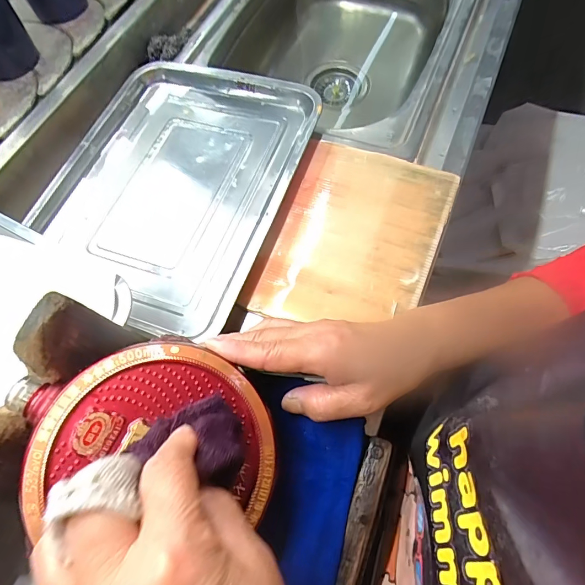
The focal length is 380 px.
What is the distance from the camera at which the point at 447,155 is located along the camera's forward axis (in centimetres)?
42.7

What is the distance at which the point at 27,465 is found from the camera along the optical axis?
0.20m

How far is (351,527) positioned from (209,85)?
0.51 metres

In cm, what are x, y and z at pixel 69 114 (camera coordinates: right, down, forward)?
(-28.2, -22.5, 49.1)

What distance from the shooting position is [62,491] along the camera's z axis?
0.15 meters

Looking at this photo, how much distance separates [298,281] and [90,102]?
38.7cm

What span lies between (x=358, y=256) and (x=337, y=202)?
0.07 metres

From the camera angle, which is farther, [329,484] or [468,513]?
[329,484]

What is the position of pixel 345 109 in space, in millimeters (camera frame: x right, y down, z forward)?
(85, -290, 614)

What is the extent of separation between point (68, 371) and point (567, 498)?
0.26m

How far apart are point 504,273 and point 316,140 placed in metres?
0.60

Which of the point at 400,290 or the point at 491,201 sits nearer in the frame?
the point at 400,290

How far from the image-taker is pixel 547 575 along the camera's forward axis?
0.13 meters

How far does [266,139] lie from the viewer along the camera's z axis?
0.47 m

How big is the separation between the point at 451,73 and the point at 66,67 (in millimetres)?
495

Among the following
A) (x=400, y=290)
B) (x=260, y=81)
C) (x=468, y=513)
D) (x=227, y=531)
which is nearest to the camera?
(x=227, y=531)

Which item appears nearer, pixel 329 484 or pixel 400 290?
pixel 329 484

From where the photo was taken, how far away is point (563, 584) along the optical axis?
13.1cm

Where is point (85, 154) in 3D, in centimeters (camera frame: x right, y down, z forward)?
(-25.1, -16.8, 47.0)

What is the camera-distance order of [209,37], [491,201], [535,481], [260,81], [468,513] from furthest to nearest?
[491,201] > [209,37] > [260,81] > [468,513] > [535,481]

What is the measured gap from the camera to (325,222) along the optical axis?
0.40 meters

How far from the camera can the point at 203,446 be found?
0.622ft

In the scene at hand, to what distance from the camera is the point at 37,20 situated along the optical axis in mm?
569
